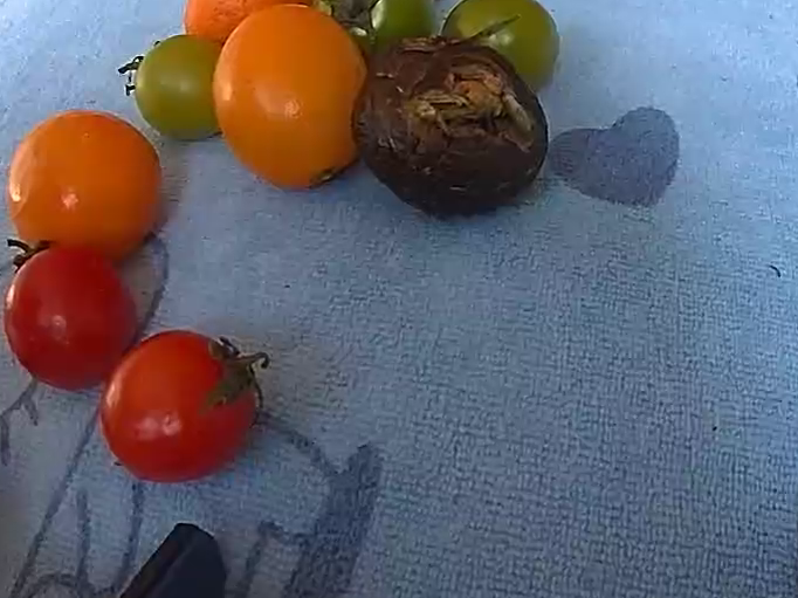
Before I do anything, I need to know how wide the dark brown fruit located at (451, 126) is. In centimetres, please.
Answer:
4 cm
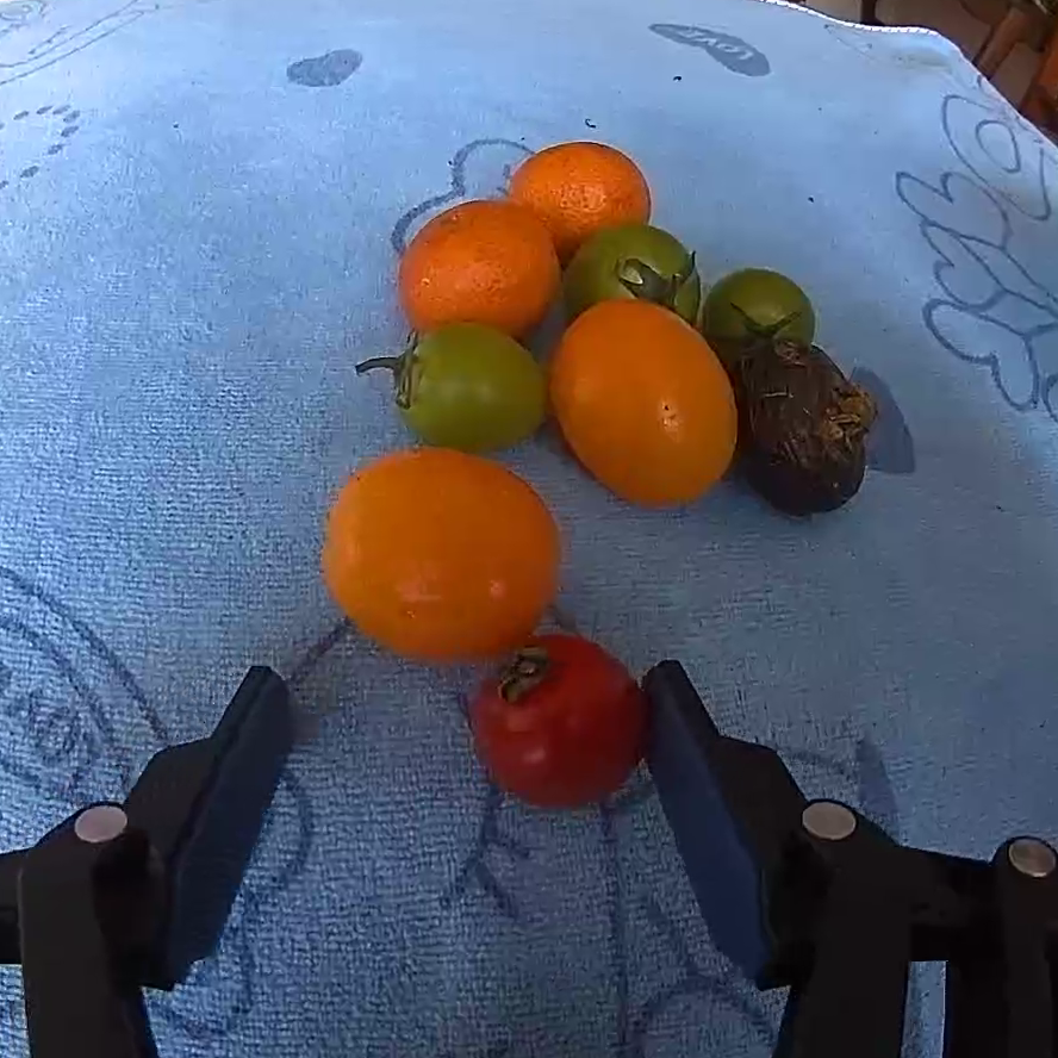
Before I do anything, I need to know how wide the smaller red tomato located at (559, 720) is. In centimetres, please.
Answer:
3 cm
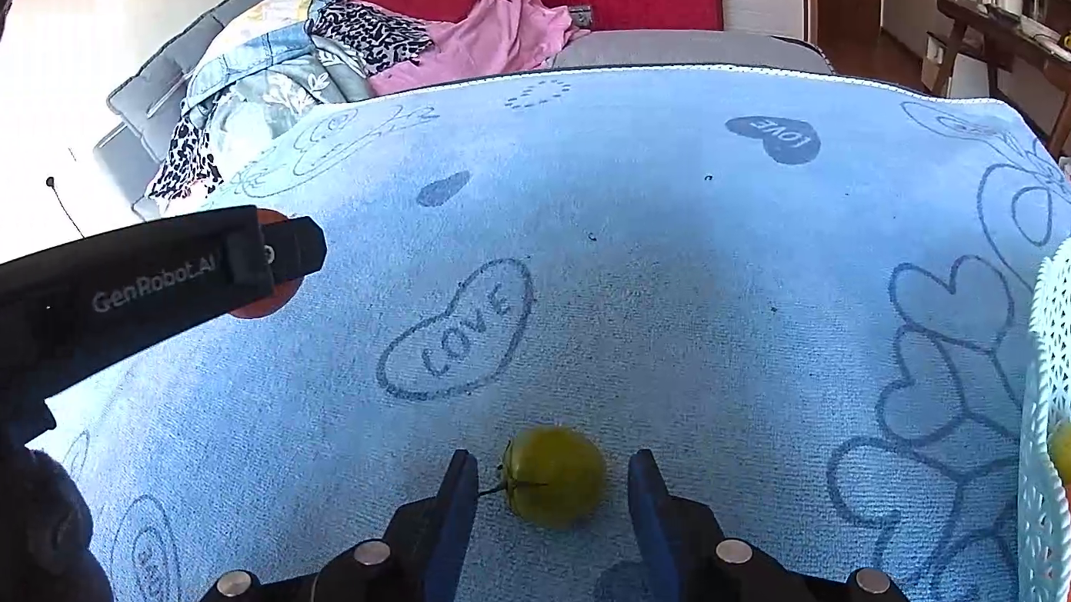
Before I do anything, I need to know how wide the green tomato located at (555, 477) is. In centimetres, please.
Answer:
3 cm
